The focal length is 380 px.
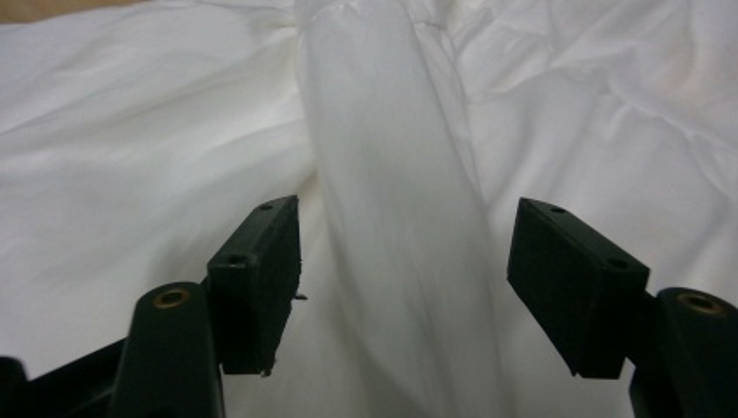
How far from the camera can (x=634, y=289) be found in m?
0.067

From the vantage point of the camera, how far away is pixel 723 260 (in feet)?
0.520

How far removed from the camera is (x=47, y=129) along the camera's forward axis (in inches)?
7.25

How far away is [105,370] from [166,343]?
0.054ft

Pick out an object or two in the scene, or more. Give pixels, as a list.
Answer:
- white garment (390, 175)

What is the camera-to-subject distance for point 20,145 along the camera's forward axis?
17.9 centimetres

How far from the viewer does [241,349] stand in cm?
7.1

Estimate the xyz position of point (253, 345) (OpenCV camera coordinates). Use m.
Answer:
(-0.022, 0.026, 0.071)

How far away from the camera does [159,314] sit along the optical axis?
0.199 feet

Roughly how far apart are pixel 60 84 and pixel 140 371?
228mm

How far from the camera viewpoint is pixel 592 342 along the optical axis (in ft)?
0.235

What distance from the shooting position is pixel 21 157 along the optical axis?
0.177 metres

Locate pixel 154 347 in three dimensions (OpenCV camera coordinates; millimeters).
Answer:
(-31, 20, 54)
